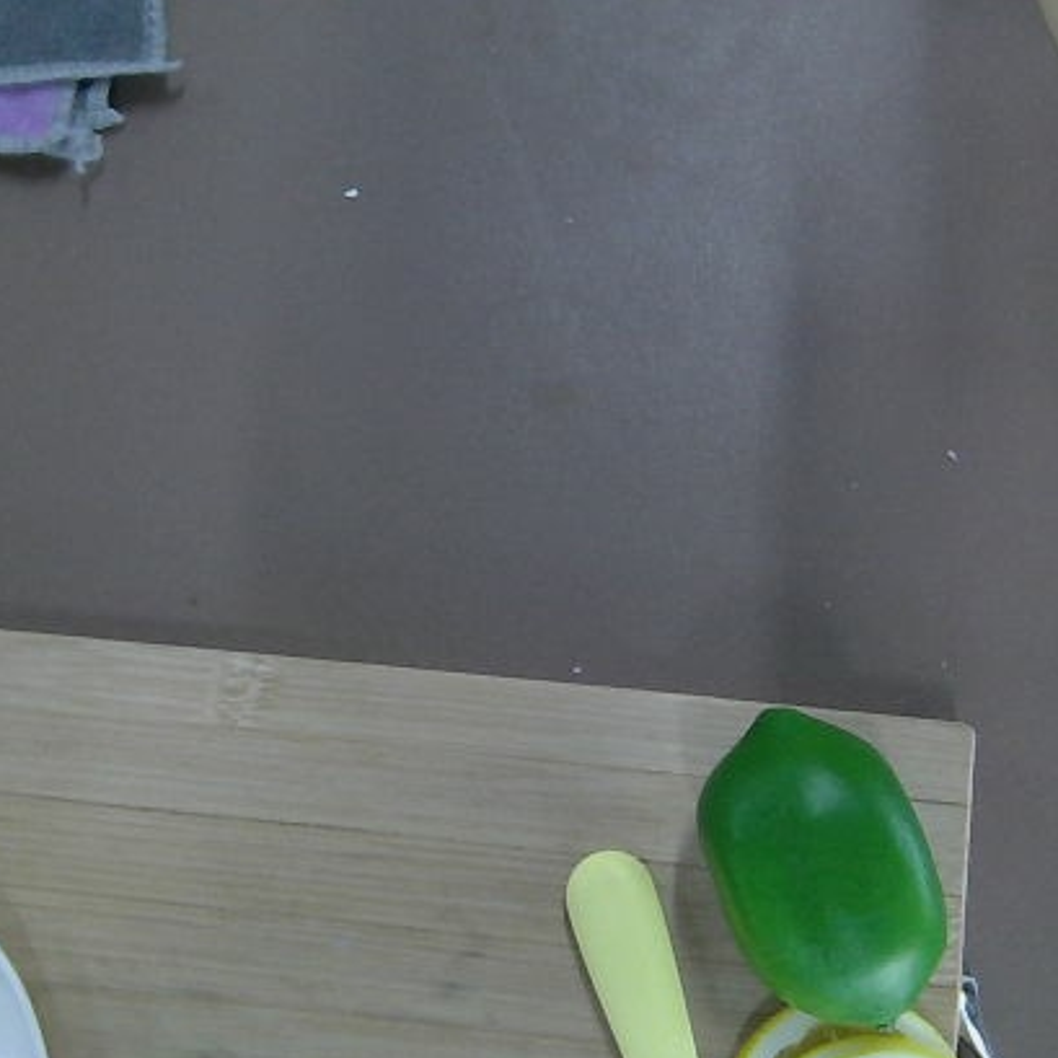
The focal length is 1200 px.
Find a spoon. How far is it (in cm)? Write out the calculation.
Position in the image: (616, 919)
Endpoints: (621, 1057), (691, 1037)
Size in the image = √((691 - 621)² + (1057 - 1037)²) = 73 px
Real size ≈ 1.7 cm
Distance from the camera = focal length × real size / size in the image = 1200 × 1.7 / 73 = 27.9 cm
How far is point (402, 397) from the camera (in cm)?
33.2
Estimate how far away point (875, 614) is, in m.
0.32
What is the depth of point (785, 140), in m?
0.34
